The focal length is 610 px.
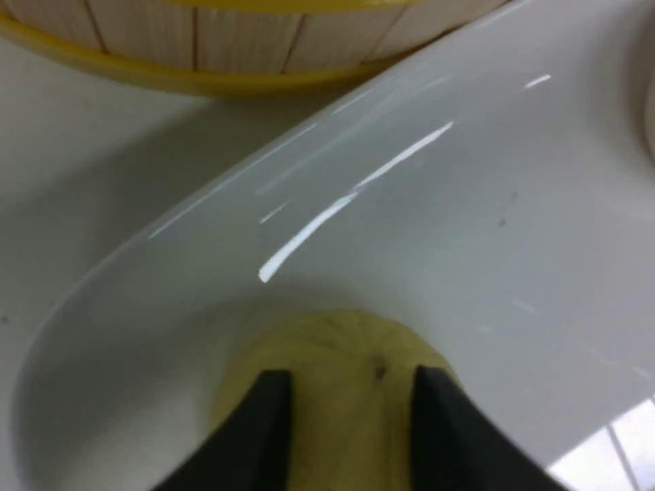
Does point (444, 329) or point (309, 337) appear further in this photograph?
point (444, 329)

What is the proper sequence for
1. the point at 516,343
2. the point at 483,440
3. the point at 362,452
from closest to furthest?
the point at 483,440, the point at 362,452, the point at 516,343

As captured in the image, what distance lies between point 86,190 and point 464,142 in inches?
3.65

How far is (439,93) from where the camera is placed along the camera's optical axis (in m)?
0.152

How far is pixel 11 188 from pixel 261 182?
0.057 meters

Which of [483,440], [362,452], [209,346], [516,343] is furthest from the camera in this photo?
[516,343]

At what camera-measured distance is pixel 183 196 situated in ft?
0.485

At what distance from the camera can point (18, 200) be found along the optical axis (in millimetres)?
142

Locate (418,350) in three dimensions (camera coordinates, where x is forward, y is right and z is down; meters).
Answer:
(0.147, 0.022, 0.025)

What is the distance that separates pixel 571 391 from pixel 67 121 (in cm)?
14.3

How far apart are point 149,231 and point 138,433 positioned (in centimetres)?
4.5

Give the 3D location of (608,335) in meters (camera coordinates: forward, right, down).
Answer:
(0.165, 0.075, 0.024)

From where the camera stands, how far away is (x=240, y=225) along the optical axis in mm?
140

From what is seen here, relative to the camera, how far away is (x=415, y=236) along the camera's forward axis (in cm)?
15.4

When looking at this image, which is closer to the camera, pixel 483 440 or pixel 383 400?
pixel 483 440

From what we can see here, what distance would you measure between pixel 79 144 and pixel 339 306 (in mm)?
72

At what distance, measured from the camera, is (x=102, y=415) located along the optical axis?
13.4cm

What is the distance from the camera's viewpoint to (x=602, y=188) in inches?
6.51

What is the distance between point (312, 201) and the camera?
14.5cm

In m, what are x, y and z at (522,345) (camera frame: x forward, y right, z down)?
(0.161, 0.051, 0.026)

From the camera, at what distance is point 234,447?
0.279ft

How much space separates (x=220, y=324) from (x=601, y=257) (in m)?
0.102

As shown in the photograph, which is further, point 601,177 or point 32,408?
point 601,177
